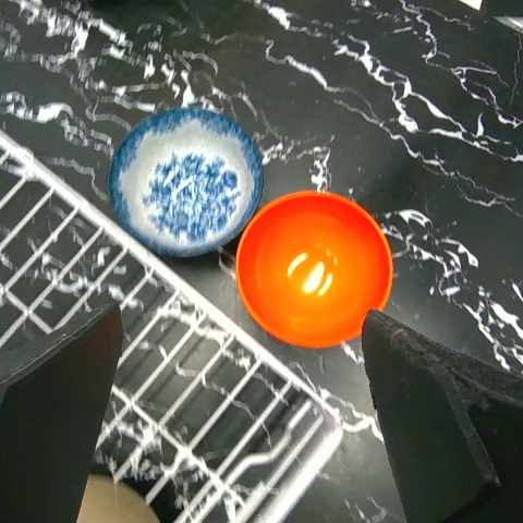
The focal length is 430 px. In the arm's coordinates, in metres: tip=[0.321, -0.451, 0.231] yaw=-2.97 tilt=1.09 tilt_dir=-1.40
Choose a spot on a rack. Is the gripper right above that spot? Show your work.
Rack: pixel (213, 424)
Going straight down, the gripper lands at: (243, 341)
Error right in the picture ≈ -0.024 m
Error up in the picture ≈ -0.064 m
Picture right, in the arm's axes = (cos(yaw), sin(yaw)) = (cos(-2.97), sin(-2.97)) = (-0.985, -0.171)
Picture up, in the arm's axes = (-sin(yaw), cos(yaw)) = (0.171, -0.985)
Move = error right × picture right + error up × picture up = -0.024 × (-0.985, -0.171) + (-0.064) × (0.171, -0.985) = (0.013, 0.067) m
Goal = tip + move = (0.321, -0.451) + (0.013, 0.067) = (0.334, -0.384) m
Length of the move = √(0.013² + 0.067²) = 0.068 m
Lined up (within 0.02 m)? 0.068 ≥ 0.02, so no
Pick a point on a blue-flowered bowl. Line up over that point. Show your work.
Blue-flowered bowl: pixel (185, 169)
Going straight down, the gripper lands at: (243, 341)
Error right in the picture ≈ -0.051 m
Error up in the picture ≈ 0.148 m
Picture right, in the arm's axes = (cos(yaw), sin(yaw)) = (cos(-2.97), sin(-2.97)) = (-0.985, -0.171)
Picture up, in the arm's axes = (-sin(yaw), cos(yaw)) = (0.171, -0.985)
Move = error right × picture right + error up × picture up = -0.051 × (-0.985, -0.171) + 0.148 × (0.171, -0.985) = (0.076, -0.137) m
Goal = tip + move = (0.321, -0.451) + (0.076, -0.137) = (0.397, -0.588) m
Length of the move = √(0.076² + (-0.137)²) = 0.157 m
Already lined up (within 0.02 m)? 0.157 ≥ 0.02, so no
